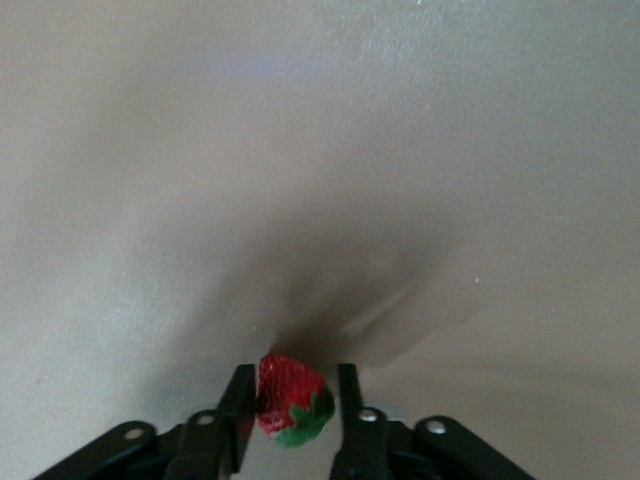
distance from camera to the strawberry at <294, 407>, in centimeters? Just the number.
14.4

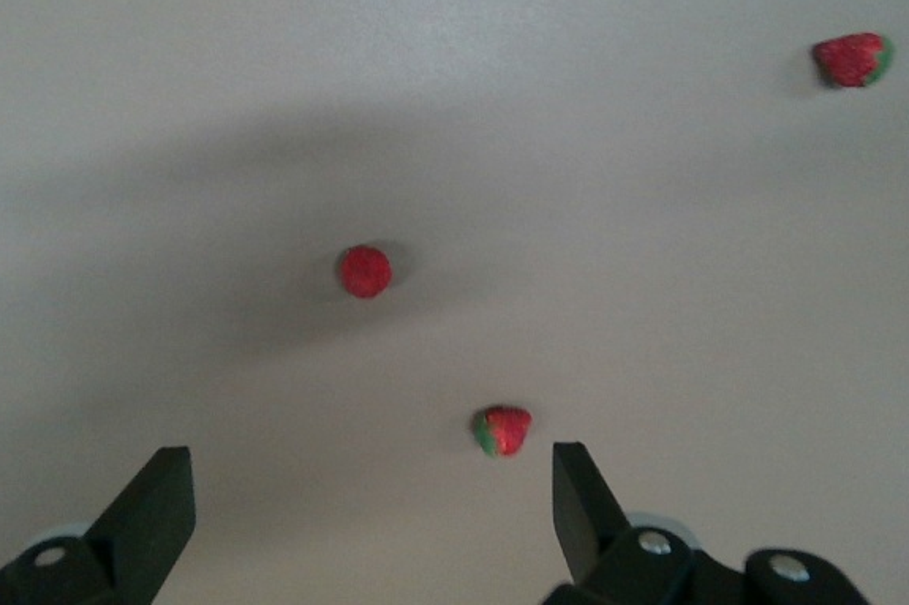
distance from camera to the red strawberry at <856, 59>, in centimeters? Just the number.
36.1

